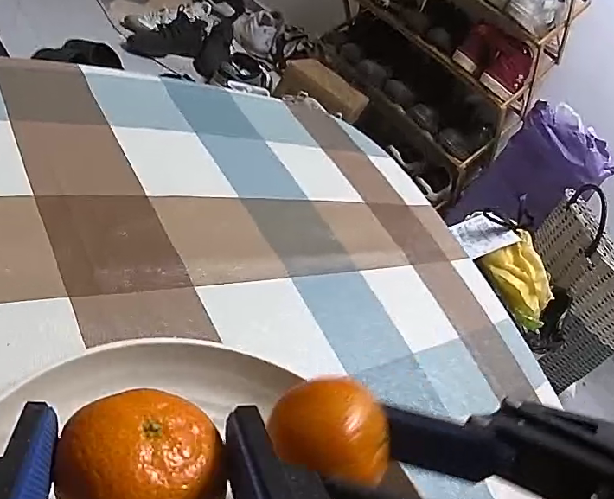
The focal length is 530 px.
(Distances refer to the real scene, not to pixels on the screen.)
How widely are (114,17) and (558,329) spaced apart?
152.9cm

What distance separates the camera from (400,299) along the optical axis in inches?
13.86

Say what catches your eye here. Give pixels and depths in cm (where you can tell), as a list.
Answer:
- white plate [0, 430]
- tangerine [140, 473]: 9.9 cm
- shoe rack [467, 23]: 143.6 cm
- checked cloth [69, 222]: 23.4 cm

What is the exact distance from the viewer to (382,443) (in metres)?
0.139

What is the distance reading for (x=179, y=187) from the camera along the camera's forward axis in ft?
0.985

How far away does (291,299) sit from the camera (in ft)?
0.940

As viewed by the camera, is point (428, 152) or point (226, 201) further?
point (428, 152)

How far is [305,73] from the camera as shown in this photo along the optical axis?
4.817 feet

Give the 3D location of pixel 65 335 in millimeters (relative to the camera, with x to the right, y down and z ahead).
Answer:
(-94, 34, 191)

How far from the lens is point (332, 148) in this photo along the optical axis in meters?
0.462

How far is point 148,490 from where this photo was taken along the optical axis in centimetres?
9.8

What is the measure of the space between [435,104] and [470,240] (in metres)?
0.825

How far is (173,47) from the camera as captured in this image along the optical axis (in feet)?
4.774

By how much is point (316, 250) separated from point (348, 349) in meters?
0.074

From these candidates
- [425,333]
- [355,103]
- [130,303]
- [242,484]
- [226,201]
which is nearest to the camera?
[242,484]

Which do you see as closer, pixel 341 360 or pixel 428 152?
pixel 341 360

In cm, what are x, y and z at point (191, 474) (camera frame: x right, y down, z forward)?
(-2.3, 4.8, 10.5)

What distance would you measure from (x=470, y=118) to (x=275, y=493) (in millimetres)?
1598
